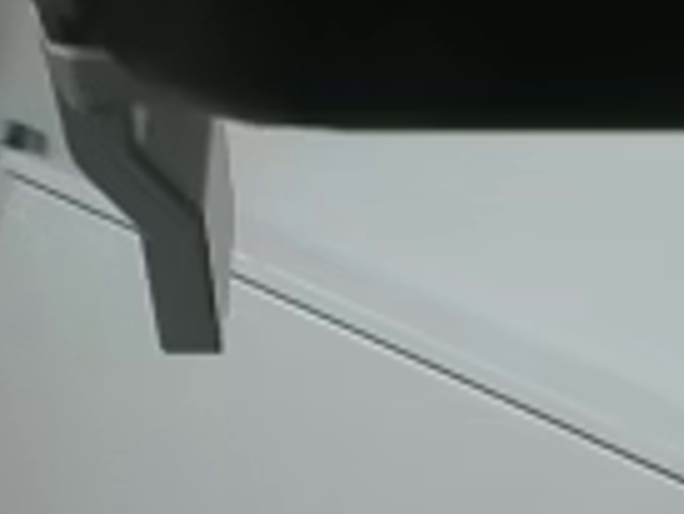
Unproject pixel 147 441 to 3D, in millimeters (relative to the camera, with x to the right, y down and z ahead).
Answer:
(-182, 173, 1427)

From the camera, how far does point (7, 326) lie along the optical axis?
1.53 meters

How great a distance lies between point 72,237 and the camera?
1.50 meters

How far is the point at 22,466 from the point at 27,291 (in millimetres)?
173

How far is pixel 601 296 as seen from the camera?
58.36 inches

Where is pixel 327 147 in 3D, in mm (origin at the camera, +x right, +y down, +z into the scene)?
(-16, -121, 1668)

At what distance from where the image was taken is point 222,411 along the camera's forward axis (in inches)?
54.50

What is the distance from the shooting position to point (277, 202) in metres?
1.69

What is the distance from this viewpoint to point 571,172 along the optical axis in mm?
1514

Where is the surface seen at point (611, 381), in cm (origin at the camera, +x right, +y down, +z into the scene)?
(25.4, 11.8, 142.2)

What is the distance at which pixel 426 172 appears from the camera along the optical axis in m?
1.60

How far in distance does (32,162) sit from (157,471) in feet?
1.15

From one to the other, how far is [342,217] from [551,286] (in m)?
0.26

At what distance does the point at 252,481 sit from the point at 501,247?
372 millimetres

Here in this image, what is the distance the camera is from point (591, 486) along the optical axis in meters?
1.19

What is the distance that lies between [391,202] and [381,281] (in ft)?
0.30

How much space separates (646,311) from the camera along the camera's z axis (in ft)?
4.78
